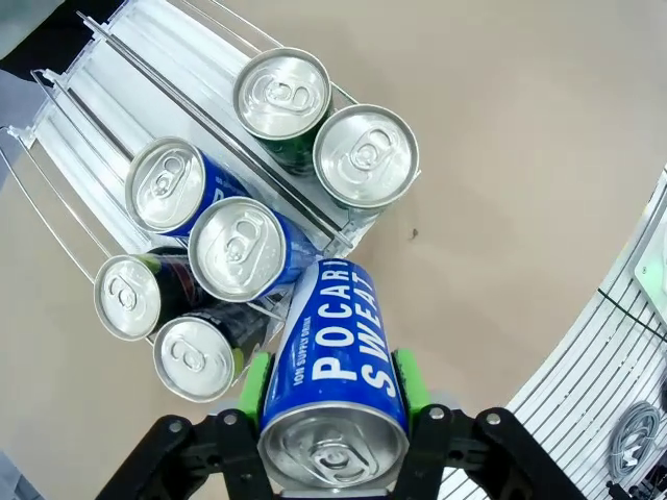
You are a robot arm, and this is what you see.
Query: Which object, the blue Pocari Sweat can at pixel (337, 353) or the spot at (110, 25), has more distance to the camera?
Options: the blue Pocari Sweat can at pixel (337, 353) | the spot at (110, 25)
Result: the spot at (110, 25)
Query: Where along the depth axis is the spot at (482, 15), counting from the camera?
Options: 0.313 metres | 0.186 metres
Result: 0.313 metres
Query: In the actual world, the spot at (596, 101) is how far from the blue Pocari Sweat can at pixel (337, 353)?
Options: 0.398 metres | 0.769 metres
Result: 0.398 metres
